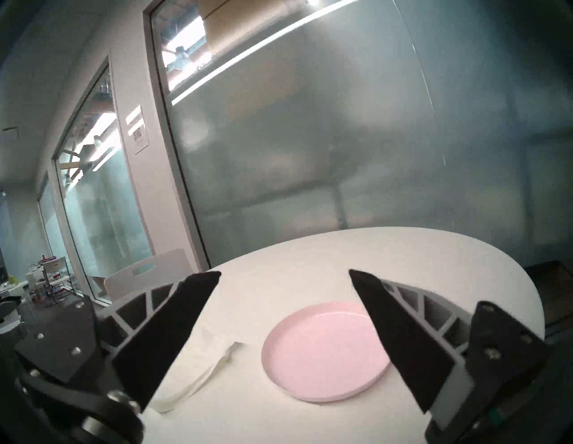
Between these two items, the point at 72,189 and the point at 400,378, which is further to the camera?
the point at 72,189

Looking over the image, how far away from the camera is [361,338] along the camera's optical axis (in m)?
0.289

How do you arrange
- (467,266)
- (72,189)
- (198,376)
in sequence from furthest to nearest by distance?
(72,189) → (467,266) → (198,376)

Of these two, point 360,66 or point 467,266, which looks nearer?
point 467,266

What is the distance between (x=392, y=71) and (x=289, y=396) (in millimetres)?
995

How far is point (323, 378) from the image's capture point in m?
0.242

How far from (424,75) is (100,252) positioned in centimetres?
343.1

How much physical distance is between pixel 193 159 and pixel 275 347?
1.242 meters

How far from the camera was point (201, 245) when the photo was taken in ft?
4.624

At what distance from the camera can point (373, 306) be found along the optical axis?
3.49 inches

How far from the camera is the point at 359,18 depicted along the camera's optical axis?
72.8 centimetres

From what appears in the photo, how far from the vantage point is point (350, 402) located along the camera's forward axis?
0.200m

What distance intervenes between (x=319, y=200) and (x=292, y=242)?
0.802 feet

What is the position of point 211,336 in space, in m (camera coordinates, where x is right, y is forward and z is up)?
(-0.137, 0.389, -0.224)

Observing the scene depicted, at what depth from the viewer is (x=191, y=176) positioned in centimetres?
133.8

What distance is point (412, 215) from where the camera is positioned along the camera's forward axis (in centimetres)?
82.7

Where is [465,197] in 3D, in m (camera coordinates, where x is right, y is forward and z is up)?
(0.671, 0.719, 0.070)
